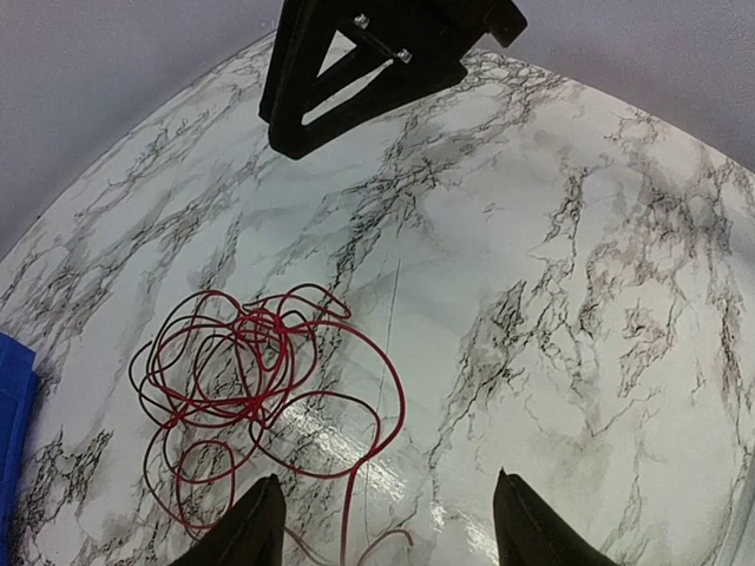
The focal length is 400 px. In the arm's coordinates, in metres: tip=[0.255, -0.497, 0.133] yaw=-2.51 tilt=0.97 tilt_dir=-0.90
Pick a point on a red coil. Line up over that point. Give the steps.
Red coil: pixel (266, 333)
Going straight down, the gripper lands at: (402, 502)
Gap right in the image ≈ -0.087 m
Gap up in the image ≈ 0.106 m
Image right, in the arm's axes = (cos(yaw), sin(yaw)) = (cos(-2.51), sin(-2.51)) = (-0.807, -0.590)
Image up, in the arm's axes = (-sin(yaw), cos(yaw)) = (0.590, -0.807)
Move = gap right * image right + gap up * image up = -0.087 * (-0.807, -0.590) + 0.106 * (0.590, -0.807) = (0.133, -0.034) m
Goal = tip + move = (0.255, -0.497) + (0.133, -0.034) = (0.388, -0.531) m
Length of the move = sqrt(0.133^2 + (-0.034)^2) = 0.137 m
Lined up to begin with (within 0.02 m)? 0.137 >= 0.02, so no
